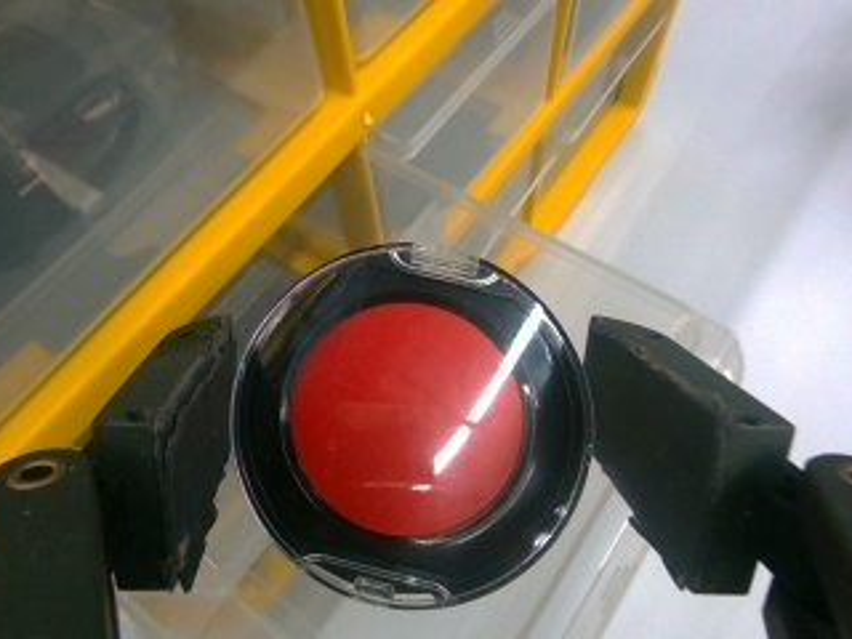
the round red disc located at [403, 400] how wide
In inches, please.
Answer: 1.3 in
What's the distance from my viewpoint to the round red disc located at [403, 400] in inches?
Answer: 3.3 in
